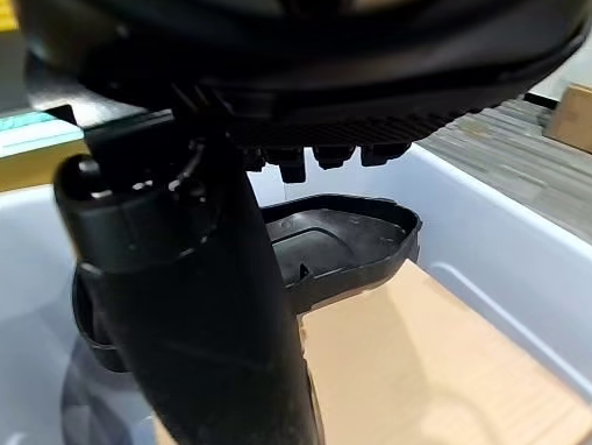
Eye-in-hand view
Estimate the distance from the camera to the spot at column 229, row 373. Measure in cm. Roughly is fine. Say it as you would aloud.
eight centimetres
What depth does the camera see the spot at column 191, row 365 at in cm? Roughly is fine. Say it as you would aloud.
seven centimetres
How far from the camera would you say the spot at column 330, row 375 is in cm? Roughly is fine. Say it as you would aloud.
twenty-one centimetres
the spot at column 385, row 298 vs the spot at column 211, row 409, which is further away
the spot at column 385, row 298
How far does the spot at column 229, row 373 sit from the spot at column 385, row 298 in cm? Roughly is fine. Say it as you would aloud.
twenty centimetres
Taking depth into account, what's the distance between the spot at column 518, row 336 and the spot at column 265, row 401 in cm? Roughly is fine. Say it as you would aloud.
twenty-four centimetres
